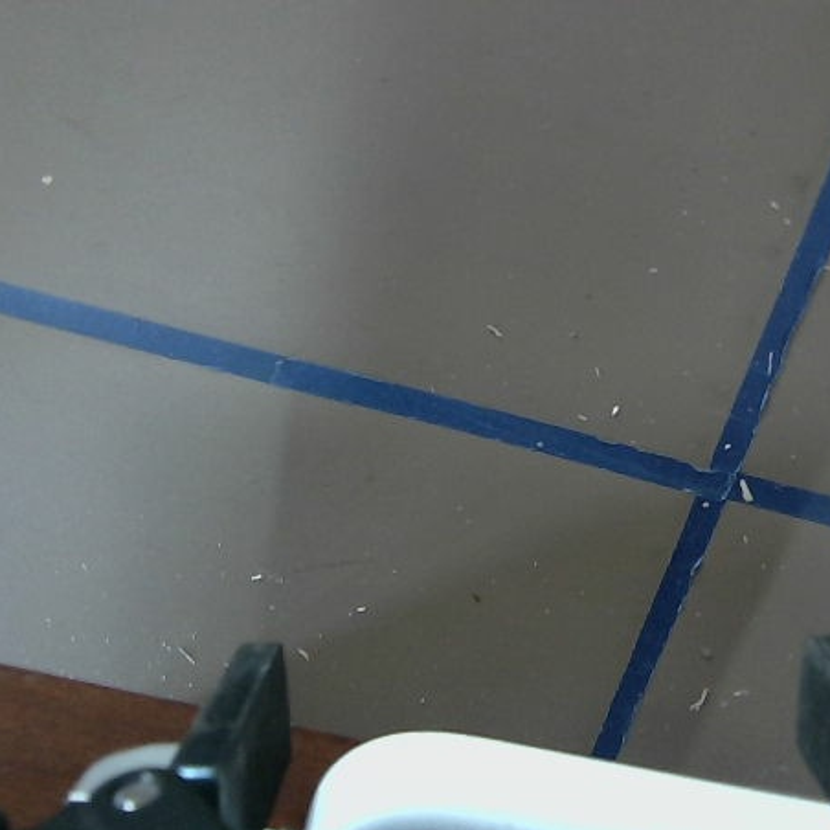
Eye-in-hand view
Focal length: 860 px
Q1. sideways and vertical correction to aim the gripper at the white handle at (577, 810)?
A) 7 mm to the right, then 30 mm down B) 7 mm to the right, then 30 mm up
A1. A

